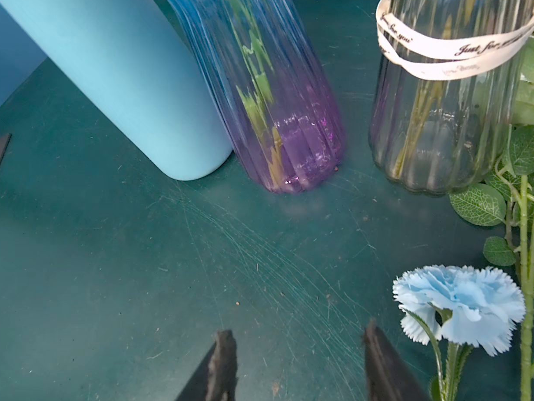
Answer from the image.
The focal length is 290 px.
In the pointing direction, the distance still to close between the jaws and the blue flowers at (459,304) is 6 centimeters.
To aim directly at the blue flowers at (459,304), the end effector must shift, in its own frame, down.
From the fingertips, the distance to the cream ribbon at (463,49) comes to 15 centimeters.
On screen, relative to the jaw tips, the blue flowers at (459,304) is higher.
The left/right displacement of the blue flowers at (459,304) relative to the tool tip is 9 centimeters right.
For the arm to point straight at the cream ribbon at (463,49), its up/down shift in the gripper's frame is 8 centimeters up.
